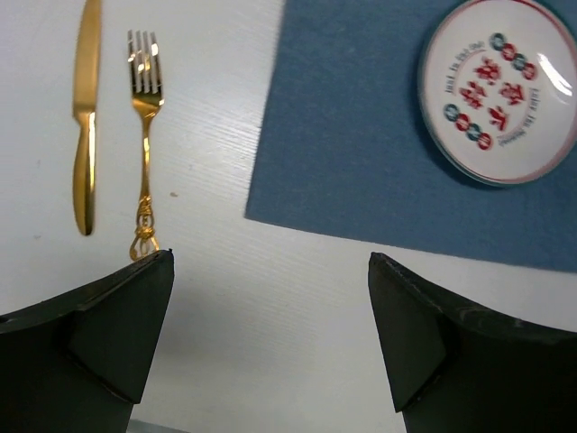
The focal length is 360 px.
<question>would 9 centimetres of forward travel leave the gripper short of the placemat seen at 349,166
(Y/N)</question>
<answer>Y.</answer>
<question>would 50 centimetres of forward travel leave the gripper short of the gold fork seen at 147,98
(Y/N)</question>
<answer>N.</answer>
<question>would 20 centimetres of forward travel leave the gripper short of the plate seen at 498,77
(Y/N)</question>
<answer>Y.</answer>
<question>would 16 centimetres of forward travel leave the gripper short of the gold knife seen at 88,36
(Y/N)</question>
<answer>Y.</answer>
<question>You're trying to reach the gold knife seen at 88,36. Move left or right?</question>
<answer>Left.</answer>
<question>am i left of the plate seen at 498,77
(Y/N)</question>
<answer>Y.</answer>
